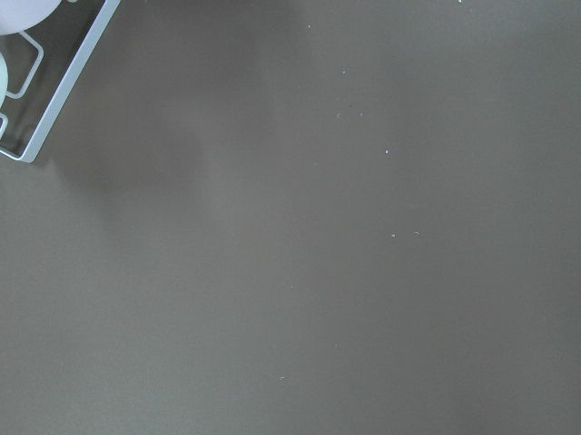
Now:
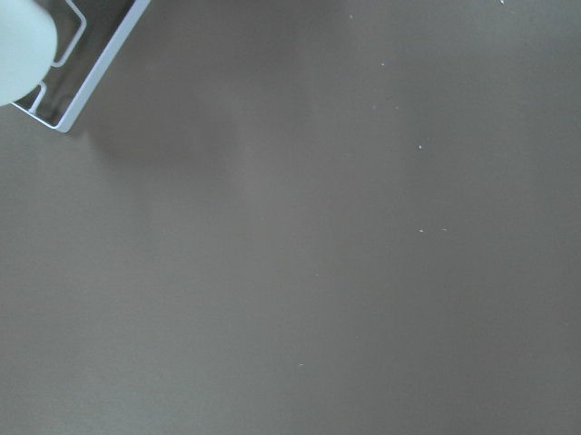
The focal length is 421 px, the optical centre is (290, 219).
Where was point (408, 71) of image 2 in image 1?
[369, 76]
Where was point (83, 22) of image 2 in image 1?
[40, 51]
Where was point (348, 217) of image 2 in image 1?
[320, 227]
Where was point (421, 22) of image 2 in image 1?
[379, 26]
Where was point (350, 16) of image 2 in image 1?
[308, 26]
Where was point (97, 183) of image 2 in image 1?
[66, 211]
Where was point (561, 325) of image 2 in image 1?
[541, 321]
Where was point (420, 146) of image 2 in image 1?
[387, 150]
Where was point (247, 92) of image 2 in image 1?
[210, 109]
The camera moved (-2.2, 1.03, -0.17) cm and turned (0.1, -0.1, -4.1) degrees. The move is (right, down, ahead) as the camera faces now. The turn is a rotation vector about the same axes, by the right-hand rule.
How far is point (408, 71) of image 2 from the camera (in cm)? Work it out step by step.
Same point in image 1: (369, 76)
Lens distortion: small
With the camera's turn undone = (369, 76) rotated by (-0.1, 0.1, 4.1) degrees = (380, 83)
Parallax in x = 380 - 408 = -28 px
Pixels from centre = 380 - 290 = 90 px
Depth = (focal length * move right - pixels from centre * move ahead) / parallax = (421 * (-2.2) - 90 * (-0.17)) / (-28) = (-926.2 - (-15.3)) / (-28) = -910.9 / (-28) = 32.5 cm
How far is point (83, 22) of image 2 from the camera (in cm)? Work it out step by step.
Same point in image 1: (40, 51)
Lens distortion: small
With the camera's turn undone = (40, 51) rotated by (-0.1, 0.1, 4.1) degrees = (54, 35)
Parallax in x = 54 - 83 = -29 px
Pixels from centre = 54 - 290 = -236 px
Depth = (focal length * move right - pixels from centre * move ahead) / parallax = (421 * (-2.2) - (-236) * (-0.17)) / (-29) = (-926.2 - 40.12) / (-29) = -966.32 / (-29) = 33.3 cm
